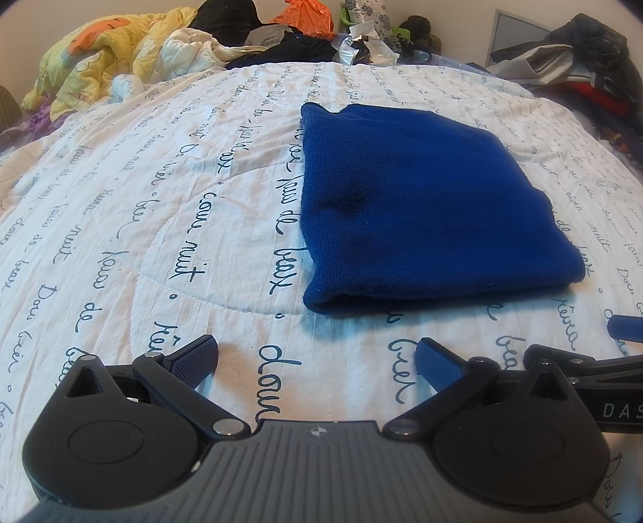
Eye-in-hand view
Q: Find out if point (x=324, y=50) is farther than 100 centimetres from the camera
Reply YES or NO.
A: NO
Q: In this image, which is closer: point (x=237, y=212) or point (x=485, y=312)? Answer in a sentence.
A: Of the two, point (x=237, y=212) and point (x=485, y=312), the one nearest the camera is point (x=485, y=312).
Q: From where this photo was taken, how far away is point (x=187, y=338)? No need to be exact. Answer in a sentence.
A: Point (x=187, y=338) lies at roughly 15 centimetres from the camera.
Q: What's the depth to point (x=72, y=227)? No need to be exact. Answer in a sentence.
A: Point (x=72, y=227) appears at a camera distance of 21 centimetres.
